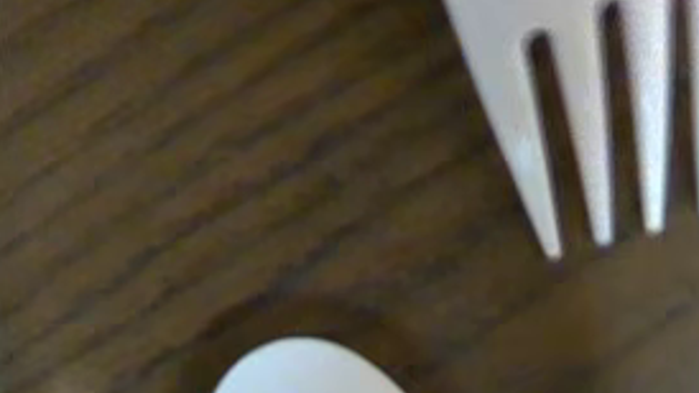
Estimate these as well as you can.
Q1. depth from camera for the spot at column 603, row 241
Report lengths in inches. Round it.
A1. The depth is 3 in.

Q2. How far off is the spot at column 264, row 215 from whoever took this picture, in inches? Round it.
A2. 3 in or so.

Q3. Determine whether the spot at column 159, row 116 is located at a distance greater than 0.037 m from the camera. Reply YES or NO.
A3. YES.

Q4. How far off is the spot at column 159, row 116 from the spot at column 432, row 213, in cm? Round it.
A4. Approximately 3 cm.

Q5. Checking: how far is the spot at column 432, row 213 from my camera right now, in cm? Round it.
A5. It's about 8 cm away.

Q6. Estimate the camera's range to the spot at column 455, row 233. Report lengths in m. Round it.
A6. Around 0.08 m.

